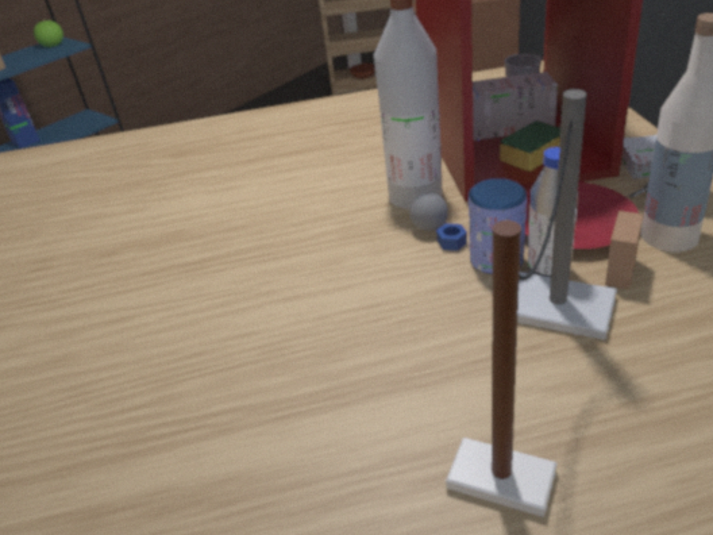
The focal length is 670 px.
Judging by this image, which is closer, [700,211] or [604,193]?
[700,211]

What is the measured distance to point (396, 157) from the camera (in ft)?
3.299

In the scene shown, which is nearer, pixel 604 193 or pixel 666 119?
pixel 666 119

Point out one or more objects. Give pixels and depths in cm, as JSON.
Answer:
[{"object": "box", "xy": [512, 103], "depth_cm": 114.3}, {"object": "sponge", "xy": [530, 145], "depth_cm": 106.1}, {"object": "nut", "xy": [451, 237], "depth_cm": 94.2}, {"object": "bottle", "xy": [408, 106], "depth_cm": 94.8}]

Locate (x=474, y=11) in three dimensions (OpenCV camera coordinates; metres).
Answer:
(0.405, -0.875, 2.275)

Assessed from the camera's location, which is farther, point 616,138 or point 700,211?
point 616,138

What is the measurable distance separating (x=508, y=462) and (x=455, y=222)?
466 millimetres

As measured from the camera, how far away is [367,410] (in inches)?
28.91

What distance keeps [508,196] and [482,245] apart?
7.2cm

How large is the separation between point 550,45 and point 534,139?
9.97 inches

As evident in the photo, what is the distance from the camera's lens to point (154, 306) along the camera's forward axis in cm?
92.8

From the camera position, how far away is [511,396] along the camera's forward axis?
0.560 meters

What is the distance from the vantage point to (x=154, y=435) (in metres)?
0.743

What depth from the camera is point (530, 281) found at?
2.794ft

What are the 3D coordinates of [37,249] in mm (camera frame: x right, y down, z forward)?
(-496, -29, 1080)

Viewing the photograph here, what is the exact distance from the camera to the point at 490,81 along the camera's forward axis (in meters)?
1.164

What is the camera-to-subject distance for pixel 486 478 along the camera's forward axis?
24.75 inches

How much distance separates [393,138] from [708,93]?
0.421 m
